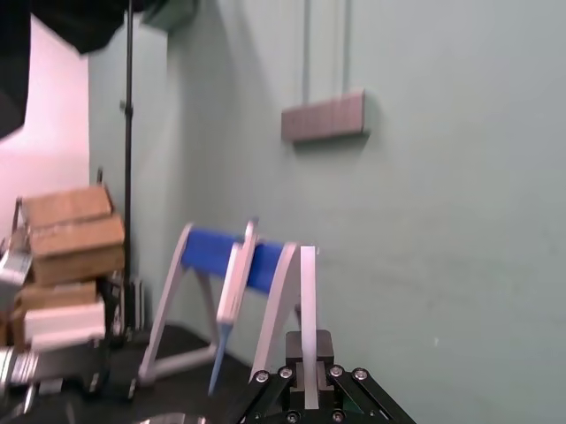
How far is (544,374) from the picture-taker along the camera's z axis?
1.853 ft

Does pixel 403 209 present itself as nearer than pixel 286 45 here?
Yes

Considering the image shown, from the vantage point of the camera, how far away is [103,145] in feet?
7.172

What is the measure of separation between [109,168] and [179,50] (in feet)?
3.398

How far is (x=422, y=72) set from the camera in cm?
69.9

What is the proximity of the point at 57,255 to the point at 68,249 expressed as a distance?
61mm

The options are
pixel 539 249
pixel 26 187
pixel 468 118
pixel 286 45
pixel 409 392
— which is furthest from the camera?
pixel 26 187

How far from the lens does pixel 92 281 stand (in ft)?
5.639

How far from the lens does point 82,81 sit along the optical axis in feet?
7.725

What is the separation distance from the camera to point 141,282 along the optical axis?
1.696m

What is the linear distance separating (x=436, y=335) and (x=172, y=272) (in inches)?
20.70

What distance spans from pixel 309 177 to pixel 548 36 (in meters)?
0.546

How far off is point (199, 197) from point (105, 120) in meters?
1.252

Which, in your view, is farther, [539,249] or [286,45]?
[286,45]

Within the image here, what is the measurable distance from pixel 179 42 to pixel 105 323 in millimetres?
1356

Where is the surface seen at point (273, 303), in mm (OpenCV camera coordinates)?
(-16, 108, 437)

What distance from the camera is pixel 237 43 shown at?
3.721 feet

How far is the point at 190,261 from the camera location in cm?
61.9

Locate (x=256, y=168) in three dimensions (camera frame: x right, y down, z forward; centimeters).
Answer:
(-9.4, -15.3, 108.0)

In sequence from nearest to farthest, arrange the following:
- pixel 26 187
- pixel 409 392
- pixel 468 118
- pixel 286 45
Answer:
1. pixel 468 118
2. pixel 409 392
3. pixel 286 45
4. pixel 26 187

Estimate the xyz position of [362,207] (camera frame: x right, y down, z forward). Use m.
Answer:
(0.175, -0.024, 0.808)

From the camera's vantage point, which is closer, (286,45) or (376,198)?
(376,198)

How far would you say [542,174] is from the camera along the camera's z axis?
56.1cm
